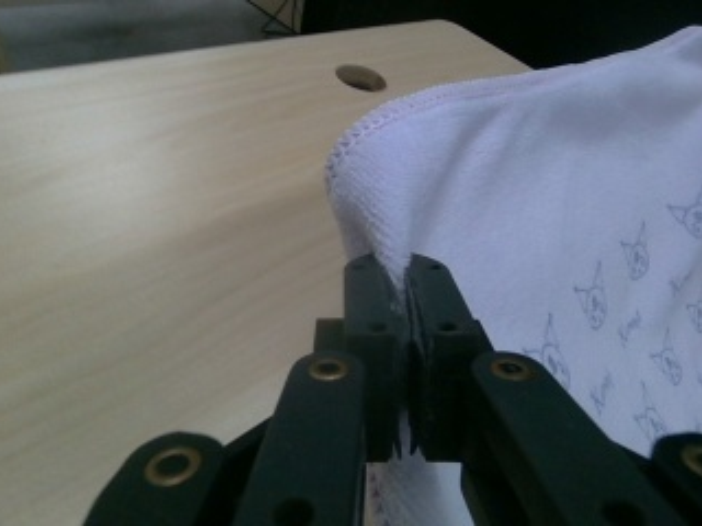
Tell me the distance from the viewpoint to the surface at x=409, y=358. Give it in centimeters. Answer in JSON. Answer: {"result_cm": 8.8}
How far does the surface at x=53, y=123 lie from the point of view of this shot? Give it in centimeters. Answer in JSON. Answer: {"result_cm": 29.1}
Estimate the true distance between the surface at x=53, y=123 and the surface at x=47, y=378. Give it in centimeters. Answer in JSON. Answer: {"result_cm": 17.9}
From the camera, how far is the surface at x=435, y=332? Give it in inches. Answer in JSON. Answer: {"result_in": 3.1}
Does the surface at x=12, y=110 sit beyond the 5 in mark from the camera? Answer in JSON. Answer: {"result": true}
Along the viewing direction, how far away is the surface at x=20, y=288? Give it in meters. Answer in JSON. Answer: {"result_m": 0.212}
